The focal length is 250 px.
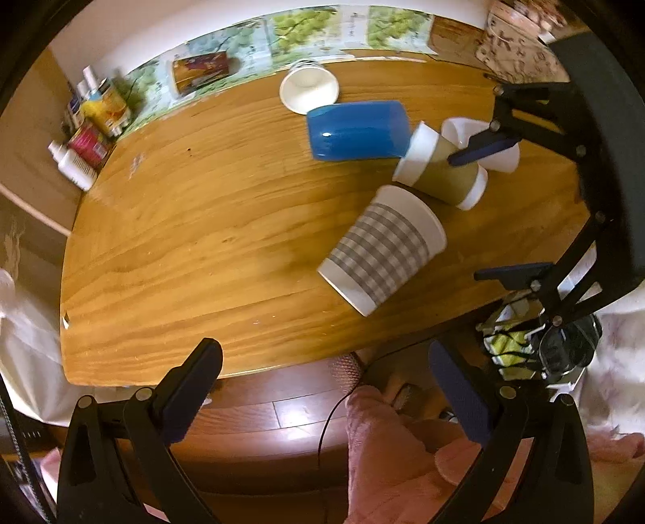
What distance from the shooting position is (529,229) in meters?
0.227

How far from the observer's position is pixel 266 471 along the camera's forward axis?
0.758 metres

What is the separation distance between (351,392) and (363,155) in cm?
75.9

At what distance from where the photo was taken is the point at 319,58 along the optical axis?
34.0 cm

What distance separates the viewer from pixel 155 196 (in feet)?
0.855

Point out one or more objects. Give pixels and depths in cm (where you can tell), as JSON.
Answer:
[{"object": "wooden table", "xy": [181, 226], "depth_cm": 24.4}, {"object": "grey checked paper cup", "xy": [383, 250], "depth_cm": 16.5}, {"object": "printed runner", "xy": [314, 32]}, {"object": "blue plastic cup", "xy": [359, 128], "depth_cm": 20.9}, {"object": "tan-sleeved paper cup", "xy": [439, 169], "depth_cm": 19.2}, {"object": "small white cup", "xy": [308, 86], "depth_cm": 24.8}]

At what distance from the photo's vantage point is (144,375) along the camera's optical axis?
0.198 m

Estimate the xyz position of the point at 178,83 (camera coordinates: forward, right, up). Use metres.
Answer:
(0.284, -0.254, 0.327)

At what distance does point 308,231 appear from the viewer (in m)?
0.234

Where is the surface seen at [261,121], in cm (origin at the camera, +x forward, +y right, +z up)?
(28.6, -8.4, 20.0)

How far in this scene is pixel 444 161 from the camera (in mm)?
188

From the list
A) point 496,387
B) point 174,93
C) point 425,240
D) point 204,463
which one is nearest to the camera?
point 496,387

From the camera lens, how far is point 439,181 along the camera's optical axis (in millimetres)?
199

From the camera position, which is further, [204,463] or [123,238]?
[204,463]

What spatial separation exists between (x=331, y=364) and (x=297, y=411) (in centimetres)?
23.9

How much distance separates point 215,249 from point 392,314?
0.594 ft

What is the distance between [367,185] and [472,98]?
31.8cm

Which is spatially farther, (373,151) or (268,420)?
(268,420)
